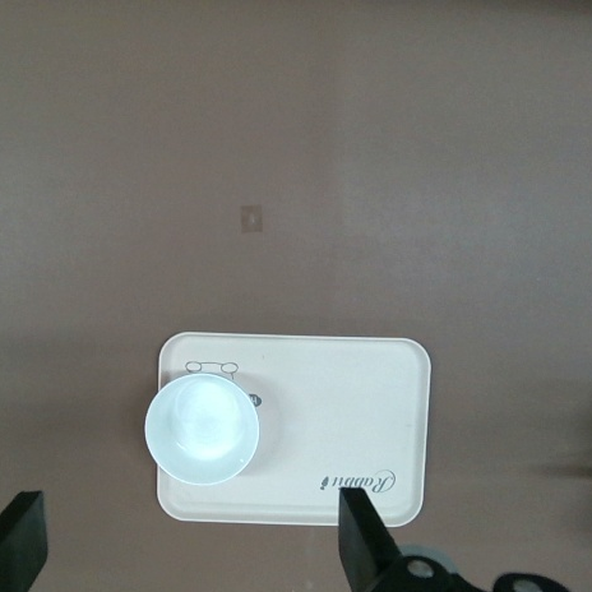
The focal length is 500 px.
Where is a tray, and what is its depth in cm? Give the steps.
Position in the image: (342, 402)
Opposite edges: (290, 523), (295, 335)
Apparent size = √((295 − 290)² + (523 − 335)²) = 188 px
Physical size ≈ 21.9 cm
Depth = focal length × physical size / apparent size = 500 × 21.9 / 188 = 58.2 cm
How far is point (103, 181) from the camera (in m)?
0.56
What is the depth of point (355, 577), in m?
0.13
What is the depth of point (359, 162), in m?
0.55
